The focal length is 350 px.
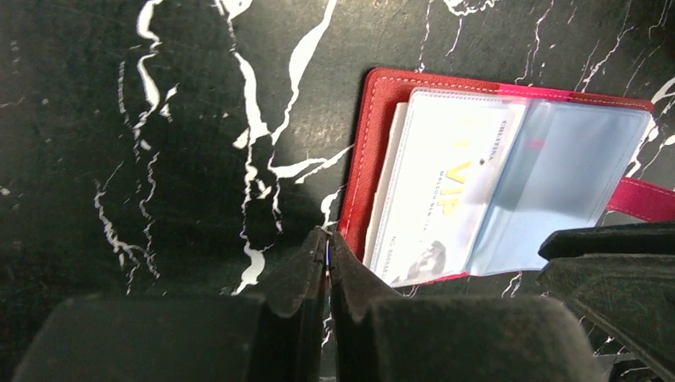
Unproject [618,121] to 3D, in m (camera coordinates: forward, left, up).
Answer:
(0.160, -0.135, 0.034)

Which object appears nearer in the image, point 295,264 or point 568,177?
point 295,264

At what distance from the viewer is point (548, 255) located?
0.149 metres

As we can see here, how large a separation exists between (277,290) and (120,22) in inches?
3.48

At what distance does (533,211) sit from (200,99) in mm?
162

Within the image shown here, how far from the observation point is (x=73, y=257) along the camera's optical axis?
126 millimetres

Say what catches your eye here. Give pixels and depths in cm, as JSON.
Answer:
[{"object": "white credit card", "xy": [454, 183], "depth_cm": 14.9}]

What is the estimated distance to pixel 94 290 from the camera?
13.4cm

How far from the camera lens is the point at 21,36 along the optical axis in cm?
9.3

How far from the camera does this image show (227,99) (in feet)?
0.381

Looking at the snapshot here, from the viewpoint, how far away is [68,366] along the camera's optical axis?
2.9 centimetres

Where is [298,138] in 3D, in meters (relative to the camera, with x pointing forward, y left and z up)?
(0.130, 0.012, 0.021)

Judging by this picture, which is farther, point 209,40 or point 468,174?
point 468,174

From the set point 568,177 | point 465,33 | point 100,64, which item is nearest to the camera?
point 100,64

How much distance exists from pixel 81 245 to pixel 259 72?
91 millimetres

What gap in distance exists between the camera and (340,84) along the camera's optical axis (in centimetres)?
12.5

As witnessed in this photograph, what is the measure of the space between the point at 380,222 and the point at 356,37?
0.072m

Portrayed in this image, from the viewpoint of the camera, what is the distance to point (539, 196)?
0.169 m
